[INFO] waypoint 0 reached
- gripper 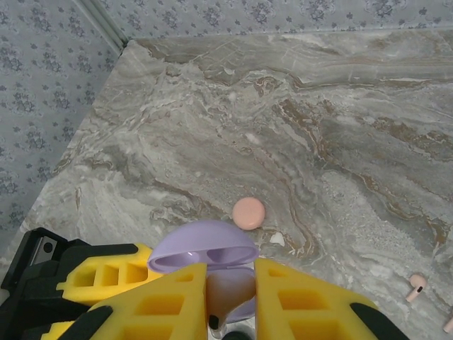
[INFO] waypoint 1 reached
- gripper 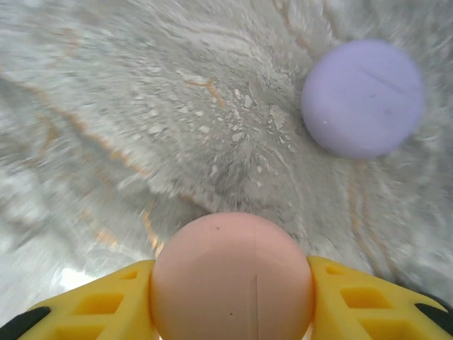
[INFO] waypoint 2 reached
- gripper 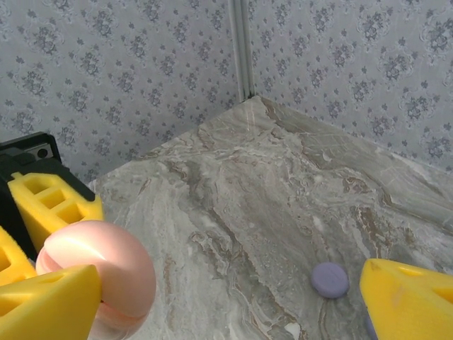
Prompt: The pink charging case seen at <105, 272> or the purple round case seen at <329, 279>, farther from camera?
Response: the purple round case

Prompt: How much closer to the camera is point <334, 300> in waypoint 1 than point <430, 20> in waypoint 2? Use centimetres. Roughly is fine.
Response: 38 cm

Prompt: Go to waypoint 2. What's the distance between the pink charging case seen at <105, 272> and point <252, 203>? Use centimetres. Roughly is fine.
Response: 45 cm

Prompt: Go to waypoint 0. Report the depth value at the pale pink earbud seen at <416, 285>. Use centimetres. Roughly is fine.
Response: 32 cm

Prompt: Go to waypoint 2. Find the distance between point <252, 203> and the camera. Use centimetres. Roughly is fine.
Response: 53 cm

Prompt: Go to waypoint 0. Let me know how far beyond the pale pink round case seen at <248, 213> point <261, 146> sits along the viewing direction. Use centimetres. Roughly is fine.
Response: 6 cm

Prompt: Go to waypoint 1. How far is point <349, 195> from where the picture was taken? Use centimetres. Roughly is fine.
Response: 13 cm

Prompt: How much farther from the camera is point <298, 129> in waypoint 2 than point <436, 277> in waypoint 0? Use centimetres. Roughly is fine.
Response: 37 cm

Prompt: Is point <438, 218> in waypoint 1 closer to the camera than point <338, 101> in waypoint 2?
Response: yes

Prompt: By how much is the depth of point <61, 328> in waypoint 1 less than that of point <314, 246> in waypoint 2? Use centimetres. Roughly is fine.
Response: 39 cm

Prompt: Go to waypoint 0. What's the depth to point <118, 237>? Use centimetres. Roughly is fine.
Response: 48 cm

